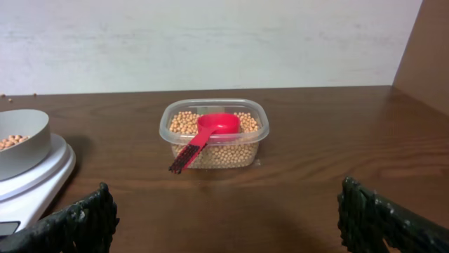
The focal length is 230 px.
What lateral offset do the fingertips have to make up to be aligned with the red scoop near (220, 123)? Answer: left by 0.004m
What lateral offset do the fingertips have to make up to be aligned with the bowl near (24, 122)? Answer: left by 0.297m
Along the tool's pointing axis, how far past the tip is the bowl near (24, 122)? Answer: about 0.233m
